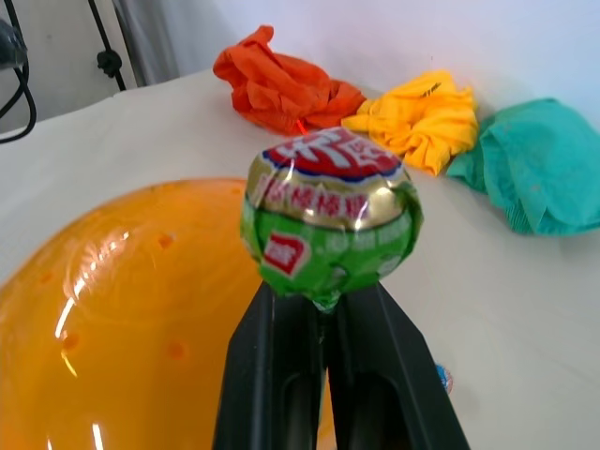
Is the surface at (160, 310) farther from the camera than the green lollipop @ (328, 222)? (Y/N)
Y.
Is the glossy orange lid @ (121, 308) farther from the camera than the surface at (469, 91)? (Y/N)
N.
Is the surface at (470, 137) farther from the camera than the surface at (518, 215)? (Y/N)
Y.
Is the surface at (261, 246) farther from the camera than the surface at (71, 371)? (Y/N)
N.
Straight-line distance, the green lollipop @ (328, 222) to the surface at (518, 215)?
They're about 0.449 m apart.
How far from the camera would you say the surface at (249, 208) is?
0.062 m.
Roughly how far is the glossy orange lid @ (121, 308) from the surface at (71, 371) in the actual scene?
I'd say 0.021 m.
